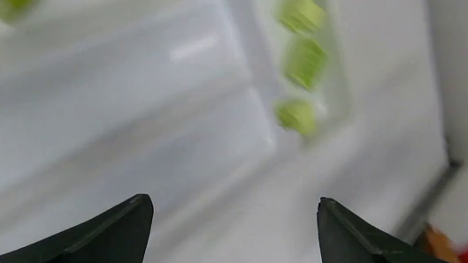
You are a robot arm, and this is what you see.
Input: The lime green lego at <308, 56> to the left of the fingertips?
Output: Nope
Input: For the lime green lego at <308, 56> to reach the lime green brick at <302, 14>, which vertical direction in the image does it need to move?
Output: Up
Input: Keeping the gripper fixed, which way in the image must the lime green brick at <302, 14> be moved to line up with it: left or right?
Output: Left
